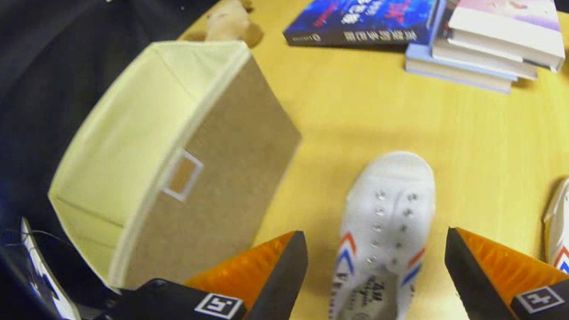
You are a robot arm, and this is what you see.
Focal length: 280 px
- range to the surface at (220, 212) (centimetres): 27.7
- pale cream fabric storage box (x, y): (163, 163)
